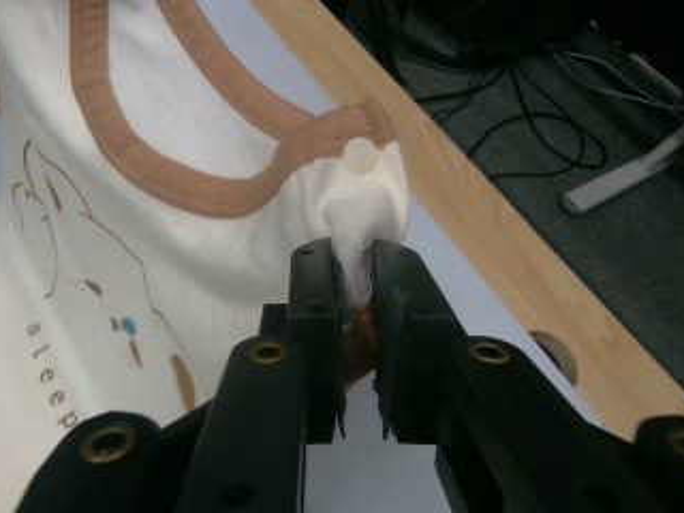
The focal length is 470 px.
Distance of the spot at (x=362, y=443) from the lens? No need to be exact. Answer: Looks like 11 inches.
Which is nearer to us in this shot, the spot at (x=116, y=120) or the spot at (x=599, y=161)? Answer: I'd say the spot at (x=116, y=120).
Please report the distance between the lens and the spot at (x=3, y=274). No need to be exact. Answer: That's 10 inches.
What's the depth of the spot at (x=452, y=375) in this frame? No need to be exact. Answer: 3 inches or so.
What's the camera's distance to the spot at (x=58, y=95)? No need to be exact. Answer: It's 6 inches away.
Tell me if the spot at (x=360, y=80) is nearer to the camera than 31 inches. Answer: Yep
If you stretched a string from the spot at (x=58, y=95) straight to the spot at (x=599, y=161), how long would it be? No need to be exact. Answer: Looks like 67 inches.
